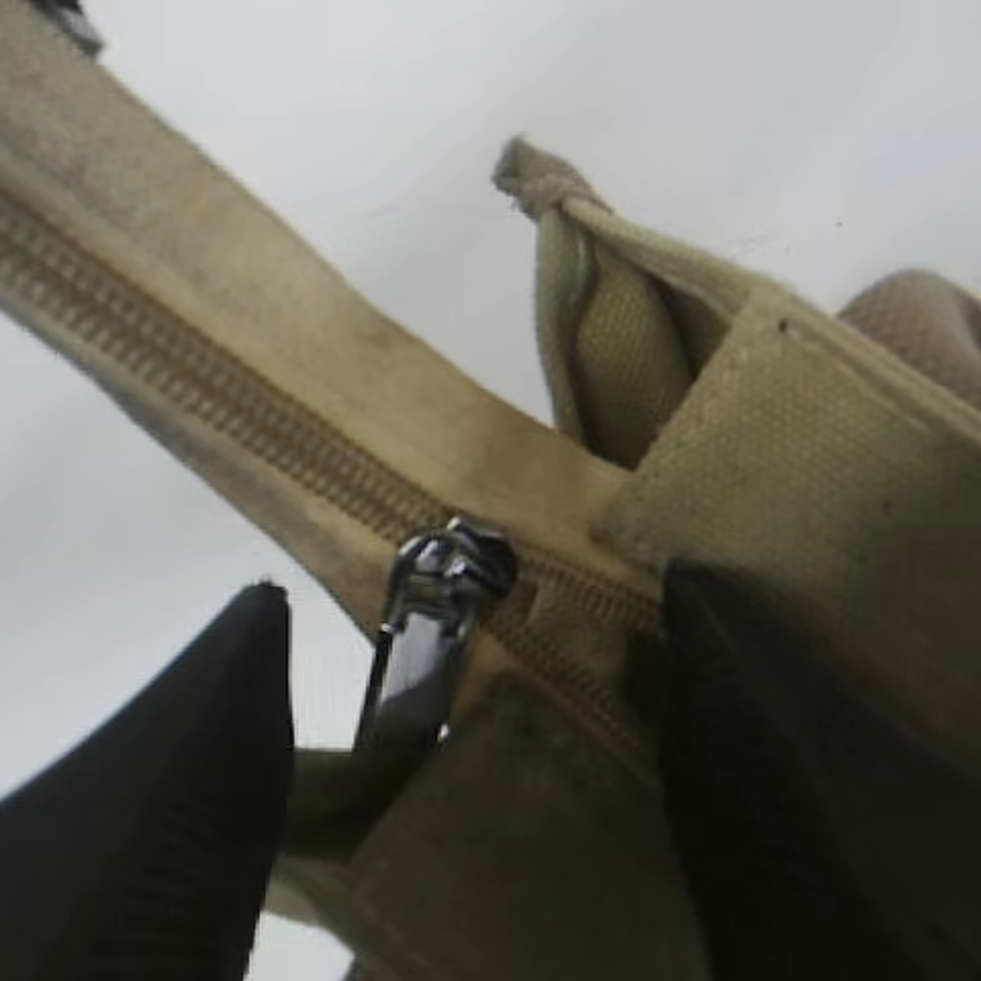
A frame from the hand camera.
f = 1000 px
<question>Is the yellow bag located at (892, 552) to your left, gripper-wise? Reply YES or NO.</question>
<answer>NO</answer>
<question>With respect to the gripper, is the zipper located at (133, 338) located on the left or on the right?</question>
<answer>left</answer>
